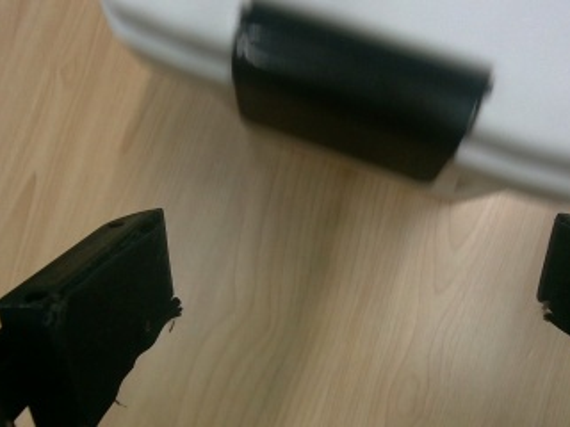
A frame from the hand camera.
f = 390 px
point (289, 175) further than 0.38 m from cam nope
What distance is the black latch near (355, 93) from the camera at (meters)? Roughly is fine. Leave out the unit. 0.10
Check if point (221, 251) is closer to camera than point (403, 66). nope
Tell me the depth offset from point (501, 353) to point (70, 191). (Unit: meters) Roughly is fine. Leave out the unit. 0.05
